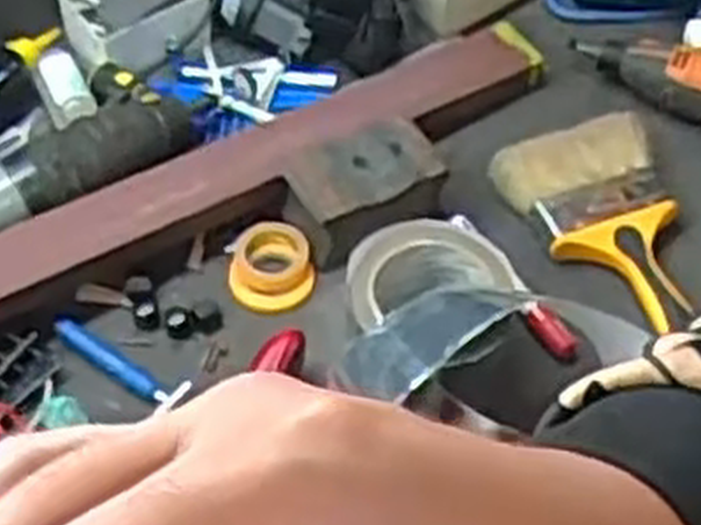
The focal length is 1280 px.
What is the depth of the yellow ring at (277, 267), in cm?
90.6
